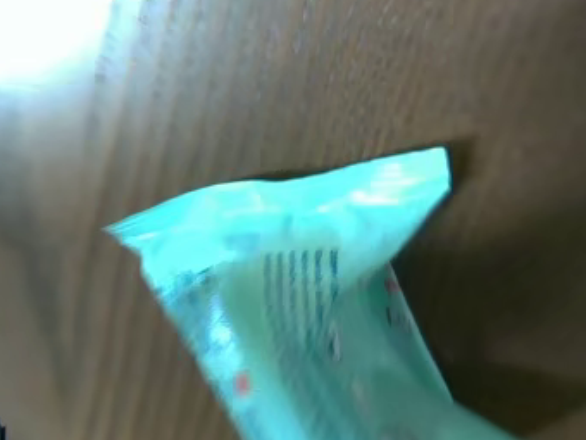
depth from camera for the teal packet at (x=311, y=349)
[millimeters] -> Roughly 133 millimeters.
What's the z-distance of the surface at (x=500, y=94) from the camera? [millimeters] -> Roughly 151 millimeters.
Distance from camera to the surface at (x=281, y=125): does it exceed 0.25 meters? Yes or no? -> No.
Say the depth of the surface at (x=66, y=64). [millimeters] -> Roughly 148 millimeters.
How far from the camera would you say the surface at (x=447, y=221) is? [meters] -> Roughly 0.164 meters.
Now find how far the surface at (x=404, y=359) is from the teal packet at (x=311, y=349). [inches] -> Roughly 1.9 inches.
